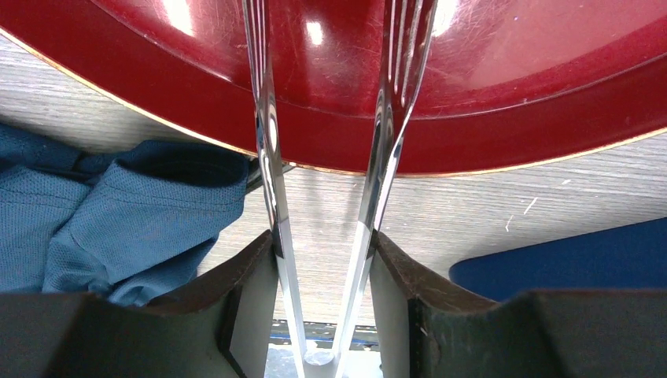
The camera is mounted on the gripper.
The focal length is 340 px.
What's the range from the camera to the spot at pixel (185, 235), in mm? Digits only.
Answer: 190
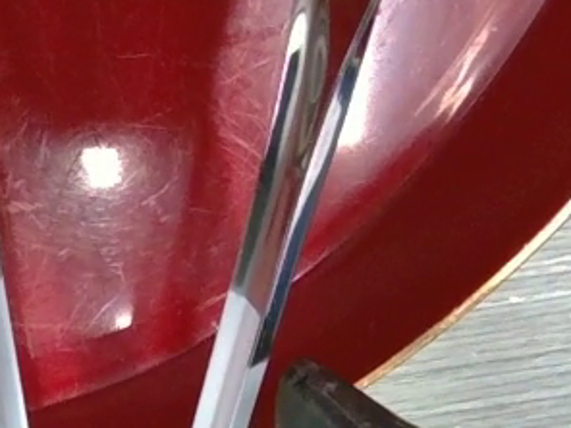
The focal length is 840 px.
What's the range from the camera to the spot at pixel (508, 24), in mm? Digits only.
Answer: 148
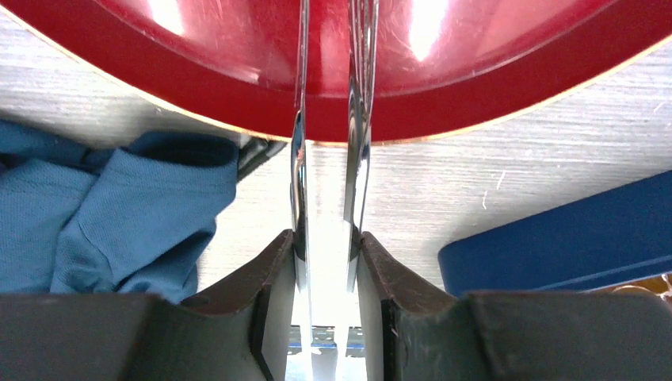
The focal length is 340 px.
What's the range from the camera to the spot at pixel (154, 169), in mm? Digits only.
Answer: 169
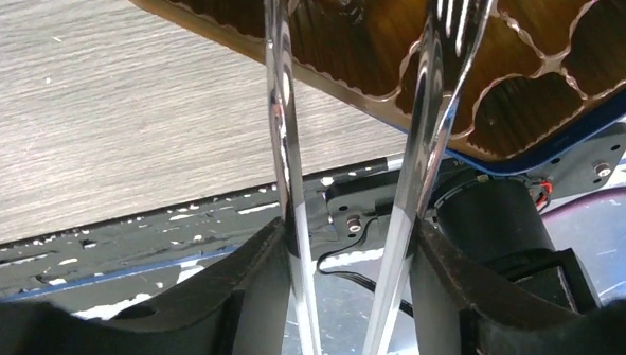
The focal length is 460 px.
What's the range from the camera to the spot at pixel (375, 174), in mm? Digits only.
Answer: 288
